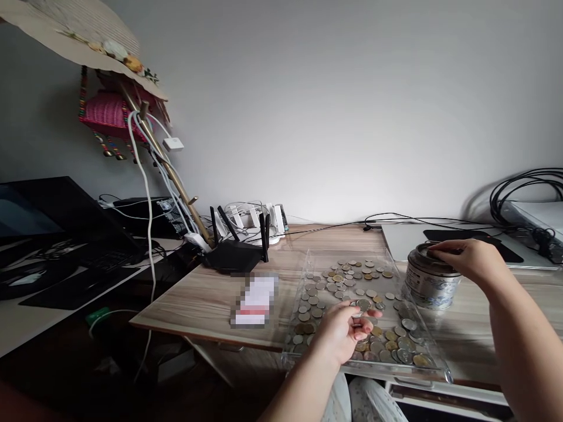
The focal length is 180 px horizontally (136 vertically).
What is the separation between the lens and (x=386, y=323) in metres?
0.333

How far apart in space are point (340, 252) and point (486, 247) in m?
0.388

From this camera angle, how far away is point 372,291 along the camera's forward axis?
1.348ft

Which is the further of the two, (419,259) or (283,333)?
(283,333)

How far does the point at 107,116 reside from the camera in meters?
0.646

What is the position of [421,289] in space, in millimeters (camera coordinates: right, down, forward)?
(284, 212, 338)

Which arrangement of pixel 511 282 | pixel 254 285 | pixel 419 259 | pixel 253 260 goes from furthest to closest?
pixel 253 260 > pixel 254 285 > pixel 419 259 > pixel 511 282

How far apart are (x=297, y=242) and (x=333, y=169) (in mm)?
770

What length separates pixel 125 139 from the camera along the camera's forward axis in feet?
2.517

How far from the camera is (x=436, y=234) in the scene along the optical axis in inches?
22.95

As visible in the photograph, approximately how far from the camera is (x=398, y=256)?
505 millimetres

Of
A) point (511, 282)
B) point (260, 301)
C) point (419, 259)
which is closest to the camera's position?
point (511, 282)

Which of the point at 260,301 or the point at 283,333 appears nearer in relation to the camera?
the point at 283,333

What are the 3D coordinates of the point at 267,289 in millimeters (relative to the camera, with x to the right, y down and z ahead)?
(-32, 269, 481)

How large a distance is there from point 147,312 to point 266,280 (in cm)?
30.9

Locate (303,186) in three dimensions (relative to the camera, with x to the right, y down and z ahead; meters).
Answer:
(0.162, -0.223, 1.255)

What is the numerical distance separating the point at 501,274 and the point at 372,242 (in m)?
0.415

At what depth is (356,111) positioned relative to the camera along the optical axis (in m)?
1.132

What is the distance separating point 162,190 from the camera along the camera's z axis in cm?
103.9

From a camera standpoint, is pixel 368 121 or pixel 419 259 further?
pixel 368 121

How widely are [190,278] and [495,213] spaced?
107.8cm

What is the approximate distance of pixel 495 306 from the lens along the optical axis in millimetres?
215

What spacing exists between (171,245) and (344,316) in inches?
37.35
